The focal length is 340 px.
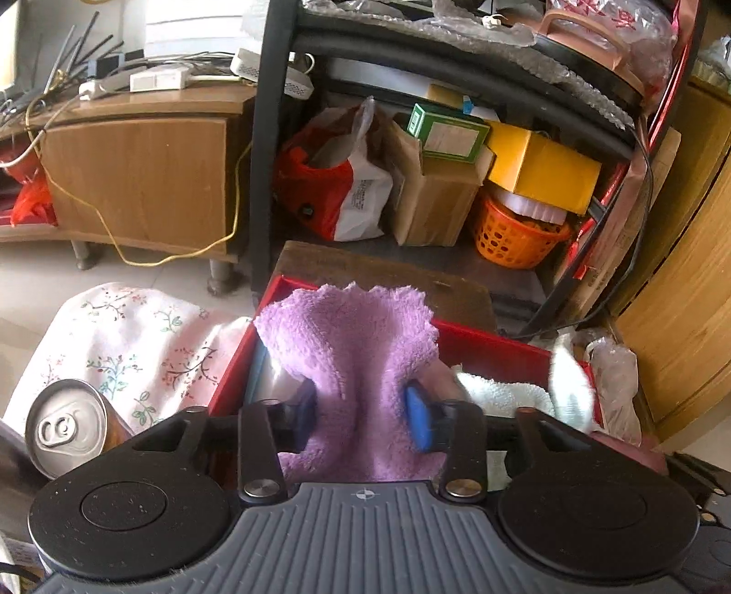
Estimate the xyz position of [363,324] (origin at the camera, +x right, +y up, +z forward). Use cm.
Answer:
(0.0, -0.7, 14.9)

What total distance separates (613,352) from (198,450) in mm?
624

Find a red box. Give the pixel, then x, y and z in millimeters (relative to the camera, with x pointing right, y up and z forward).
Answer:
(494,347), at (103, -31, 258)

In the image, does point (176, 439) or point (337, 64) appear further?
point (337, 64)

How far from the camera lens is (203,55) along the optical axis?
0.456 m

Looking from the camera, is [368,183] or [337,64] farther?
[337,64]

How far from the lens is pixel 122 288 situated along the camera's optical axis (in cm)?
28.2

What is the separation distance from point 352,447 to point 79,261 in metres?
0.816

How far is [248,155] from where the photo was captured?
461mm

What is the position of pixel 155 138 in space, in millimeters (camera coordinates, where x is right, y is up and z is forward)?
(-304, 246, 383)

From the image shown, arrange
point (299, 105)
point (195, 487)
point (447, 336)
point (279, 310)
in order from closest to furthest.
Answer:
1. point (195, 487)
2. point (279, 310)
3. point (447, 336)
4. point (299, 105)

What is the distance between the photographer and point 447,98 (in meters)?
0.652

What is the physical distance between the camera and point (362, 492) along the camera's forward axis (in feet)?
0.198

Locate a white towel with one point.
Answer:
[502, 395]

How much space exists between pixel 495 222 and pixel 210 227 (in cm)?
50.9

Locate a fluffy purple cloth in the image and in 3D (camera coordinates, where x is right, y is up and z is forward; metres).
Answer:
(357, 338), at (-0.003, -0.013, 0.144)

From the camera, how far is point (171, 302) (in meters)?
0.286

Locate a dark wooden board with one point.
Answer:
[384, 278]

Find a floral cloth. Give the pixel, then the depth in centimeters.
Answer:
(133, 347), 24.6 centimeters

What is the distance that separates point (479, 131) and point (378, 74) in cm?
30.5

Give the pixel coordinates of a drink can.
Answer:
[68, 430]

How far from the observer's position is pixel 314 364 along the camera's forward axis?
5.16 inches

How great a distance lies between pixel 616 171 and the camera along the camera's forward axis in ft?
1.433
